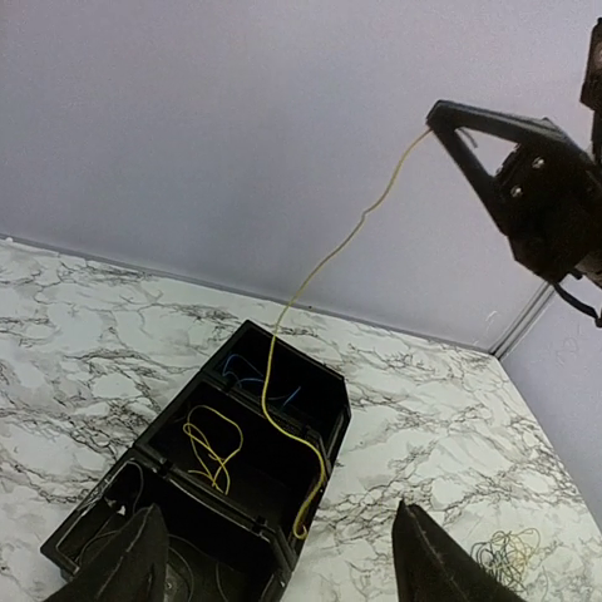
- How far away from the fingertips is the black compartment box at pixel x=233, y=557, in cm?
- About 29.7 cm.
